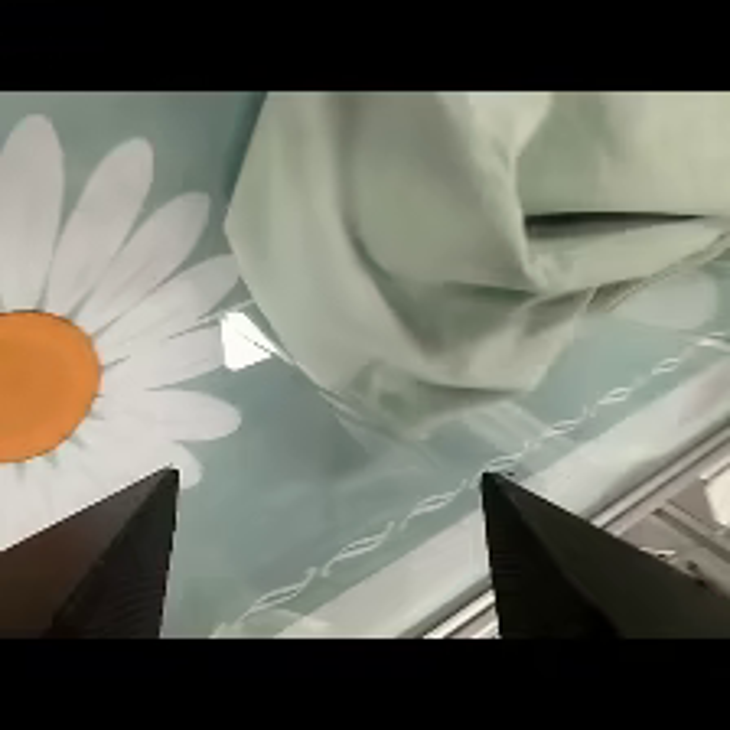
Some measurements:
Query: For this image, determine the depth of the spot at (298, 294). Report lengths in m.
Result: 0.214 metres.
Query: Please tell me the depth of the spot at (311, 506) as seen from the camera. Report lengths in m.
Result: 0.255 metres.
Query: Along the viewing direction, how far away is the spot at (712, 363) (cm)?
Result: 38.8 centimetres.
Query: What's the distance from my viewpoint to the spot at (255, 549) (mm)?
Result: 248 millimetres.
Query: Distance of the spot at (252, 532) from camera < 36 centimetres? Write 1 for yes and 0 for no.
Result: 1
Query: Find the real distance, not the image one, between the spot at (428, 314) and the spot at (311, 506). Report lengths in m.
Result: 0.075 metres.
